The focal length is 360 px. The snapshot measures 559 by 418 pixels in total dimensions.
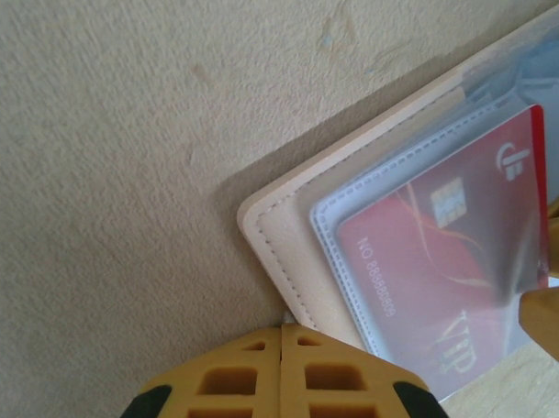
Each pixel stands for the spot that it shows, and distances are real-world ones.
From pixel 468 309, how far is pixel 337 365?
0.052 metres

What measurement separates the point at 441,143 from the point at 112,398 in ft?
0.307

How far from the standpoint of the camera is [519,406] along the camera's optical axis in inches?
6.93

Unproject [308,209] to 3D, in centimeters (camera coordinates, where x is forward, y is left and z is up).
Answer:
(7.7, -0.6, 0.0)

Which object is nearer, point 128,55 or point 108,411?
point 128,55

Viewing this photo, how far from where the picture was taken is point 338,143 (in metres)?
0.077

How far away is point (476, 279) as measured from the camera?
0.319 ft

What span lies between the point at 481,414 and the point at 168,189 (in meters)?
0.177

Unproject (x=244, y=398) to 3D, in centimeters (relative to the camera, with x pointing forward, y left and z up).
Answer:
(6.0, 0.6, -3.2)

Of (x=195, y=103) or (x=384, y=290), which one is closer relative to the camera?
(x=195, y=103)

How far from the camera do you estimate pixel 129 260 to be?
2.74 inches

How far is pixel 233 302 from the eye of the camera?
0.273ft

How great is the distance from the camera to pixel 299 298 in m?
0.085

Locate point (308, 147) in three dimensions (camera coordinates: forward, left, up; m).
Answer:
(0.076, -0.006, 0.013)

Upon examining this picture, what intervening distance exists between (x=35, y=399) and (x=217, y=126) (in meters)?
0.068

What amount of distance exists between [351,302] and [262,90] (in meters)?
0.054

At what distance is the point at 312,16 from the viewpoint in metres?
0.066

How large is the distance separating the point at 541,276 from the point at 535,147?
0.144 ft

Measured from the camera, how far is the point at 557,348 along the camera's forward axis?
9.0 cm

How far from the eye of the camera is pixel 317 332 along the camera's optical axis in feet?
0.282
